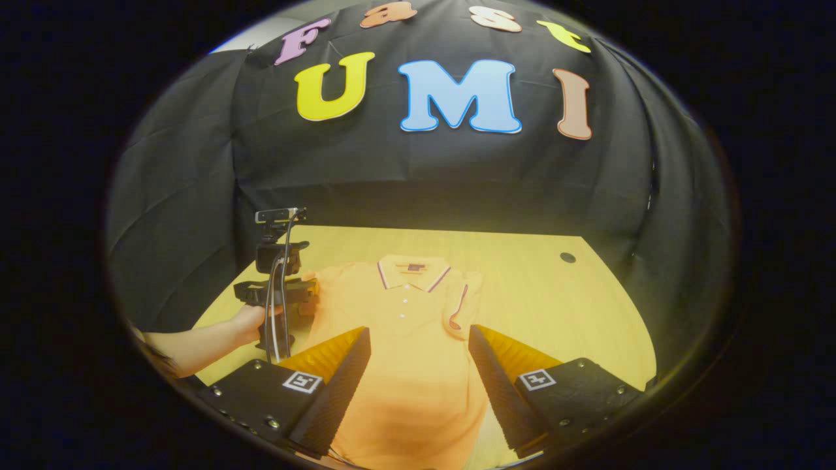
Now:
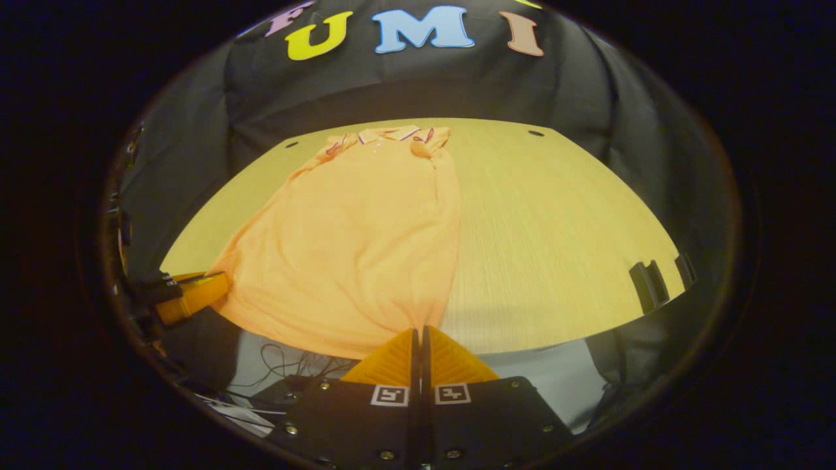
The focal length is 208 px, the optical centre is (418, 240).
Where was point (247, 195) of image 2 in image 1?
hidden
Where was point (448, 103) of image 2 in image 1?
[479, 213]
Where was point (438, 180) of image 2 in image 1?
[471, 386]
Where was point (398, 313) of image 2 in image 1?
out of view
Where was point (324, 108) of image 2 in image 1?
[338, 198]
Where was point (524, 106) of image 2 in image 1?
[559, 213]
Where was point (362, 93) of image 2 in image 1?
[382, 188]
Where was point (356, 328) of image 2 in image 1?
out of view
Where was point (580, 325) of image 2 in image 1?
out of view
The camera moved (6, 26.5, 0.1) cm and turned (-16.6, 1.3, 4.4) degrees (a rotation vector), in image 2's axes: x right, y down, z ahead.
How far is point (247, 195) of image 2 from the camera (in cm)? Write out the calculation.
Match in image 1: hidden, so can't triangulate
Depth ≈ 33.7 cm
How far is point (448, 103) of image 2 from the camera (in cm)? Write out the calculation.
Match in image 1: (479, 213)
Lens distortion: too large to triangulate
Depth ≈ 59.0 cm
